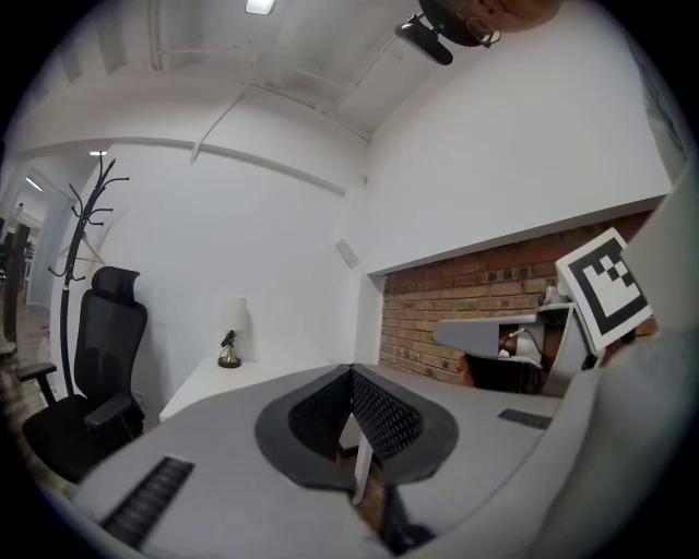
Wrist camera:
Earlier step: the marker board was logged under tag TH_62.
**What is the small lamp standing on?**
The lamp is on a white table.

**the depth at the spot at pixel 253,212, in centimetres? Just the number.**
104.6

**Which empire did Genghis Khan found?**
The Mongol Empire

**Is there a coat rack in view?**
Yes, a dark coat rack stands on the left.

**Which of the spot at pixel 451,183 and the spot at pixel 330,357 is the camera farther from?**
spot at pixel 330,357

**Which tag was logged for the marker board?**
TH_62

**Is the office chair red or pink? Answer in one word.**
Black

